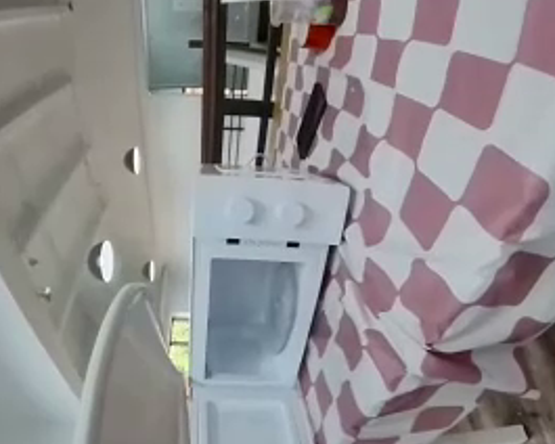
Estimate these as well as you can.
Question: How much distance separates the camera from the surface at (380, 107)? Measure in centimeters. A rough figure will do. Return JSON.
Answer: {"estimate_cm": 48}

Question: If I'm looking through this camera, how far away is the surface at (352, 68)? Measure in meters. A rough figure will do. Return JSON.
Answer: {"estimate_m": 0.56}

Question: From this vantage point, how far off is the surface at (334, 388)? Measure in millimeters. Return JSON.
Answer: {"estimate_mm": 509}

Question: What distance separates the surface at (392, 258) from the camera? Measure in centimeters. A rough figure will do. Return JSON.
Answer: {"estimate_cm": 42}

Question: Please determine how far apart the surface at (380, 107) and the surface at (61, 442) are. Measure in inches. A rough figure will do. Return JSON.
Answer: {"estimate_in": 142}

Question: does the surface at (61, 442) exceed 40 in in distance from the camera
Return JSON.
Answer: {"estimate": true}

